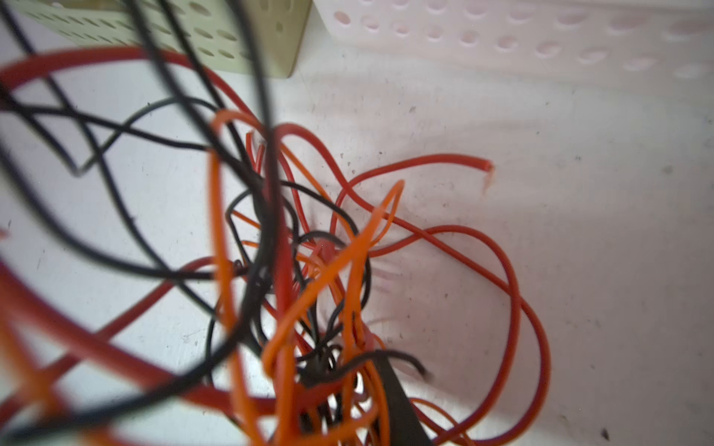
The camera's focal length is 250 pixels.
Does the white perforated plastic basket at pixel (640, 47) lie to the right of the claw here?
a) No b) Yes
b
Measured from the camera, is the white perforated plastic basket at pixel (640, 47) closer or farther than the pale green perforated plastic basket at pixel (93, 22)?
a) farther b) closer
b
To end up at the pale green perforated plastic basket at pixel (93, 22), should the white perforated plastic basket at pixel (640, 47) be nudged left or right?
a) left b) right
a
